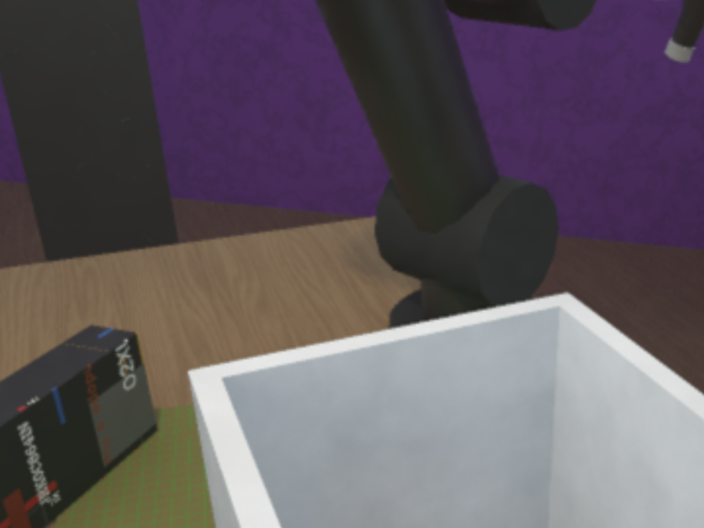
I'd like the distance from the camera to the box at (x=24, y=450). Measure in centimeters. Format: JSON
Answer: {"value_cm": 54.9}
I'd like the distance from the camera to the spot at (x=97, y=462). Measure in centimeters. Format: JSON
Answer: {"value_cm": 60.8}
I'd like the distance from the camera to the spot at (x=418, y=303). Measure in centimeters. Format: JSON
Answer: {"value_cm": 76.2}
